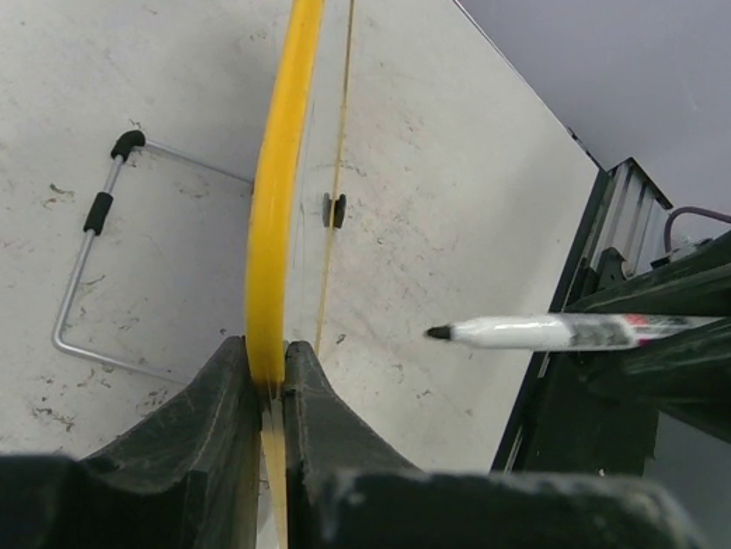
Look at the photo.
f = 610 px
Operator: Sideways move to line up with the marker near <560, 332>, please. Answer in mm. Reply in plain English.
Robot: The arm's lateral step to align the jaws with the marker near <560, 332> is 75 mm right.
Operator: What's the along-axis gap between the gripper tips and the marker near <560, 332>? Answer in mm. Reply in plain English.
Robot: Projected onto the approach axis, the distance from the fingertips to the marker near <560, 332> comes to 10 mm.
